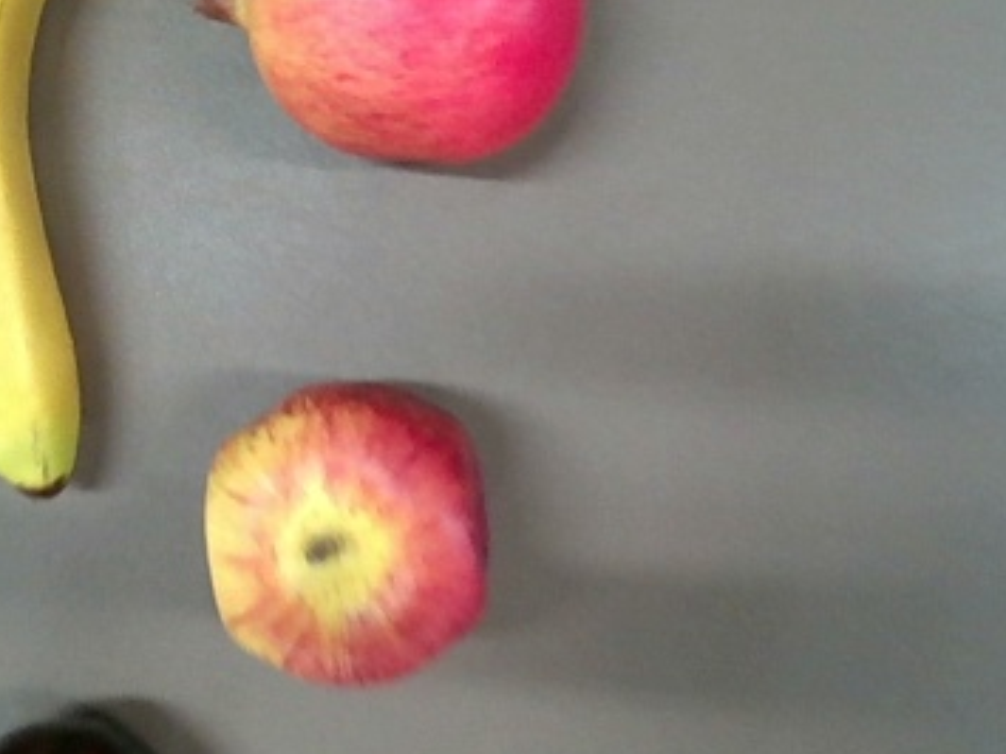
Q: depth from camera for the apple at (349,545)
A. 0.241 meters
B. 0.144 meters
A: A.
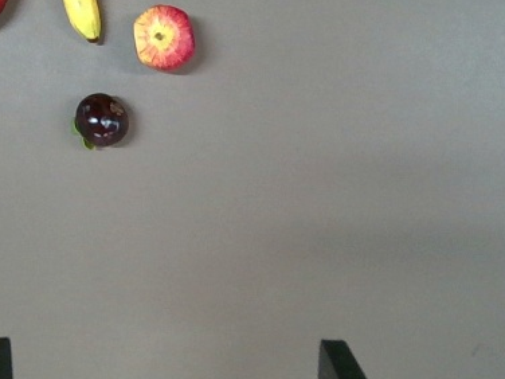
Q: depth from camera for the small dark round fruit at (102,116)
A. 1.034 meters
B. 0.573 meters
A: B.
